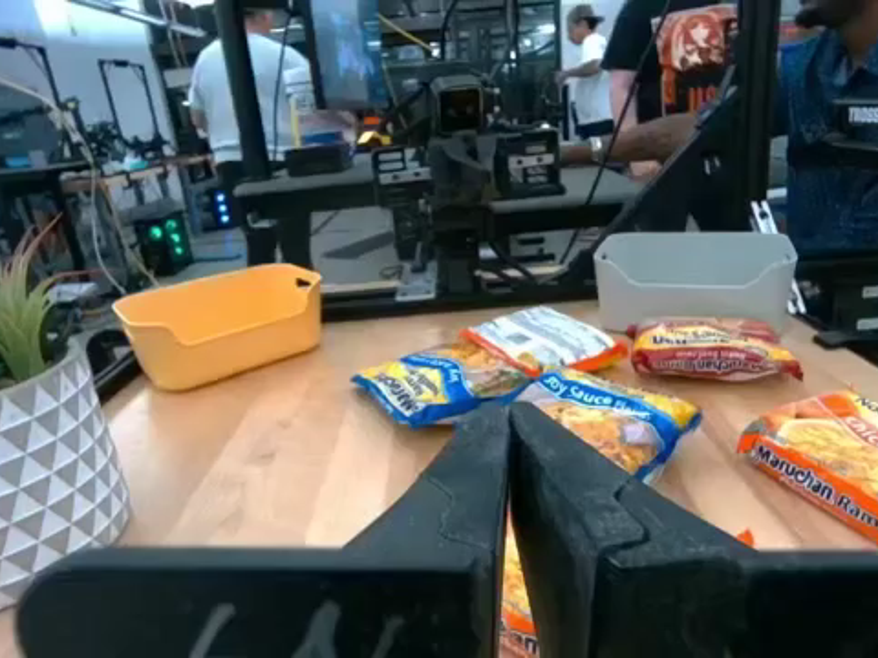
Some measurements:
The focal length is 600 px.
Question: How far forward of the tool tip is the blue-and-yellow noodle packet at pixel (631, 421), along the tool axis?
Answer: About 0.240 m.

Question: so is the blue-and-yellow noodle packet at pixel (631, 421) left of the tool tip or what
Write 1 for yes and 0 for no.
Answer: 0

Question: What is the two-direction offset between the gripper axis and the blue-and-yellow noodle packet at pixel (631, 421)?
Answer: 0.101 m right, 0.125 m down.

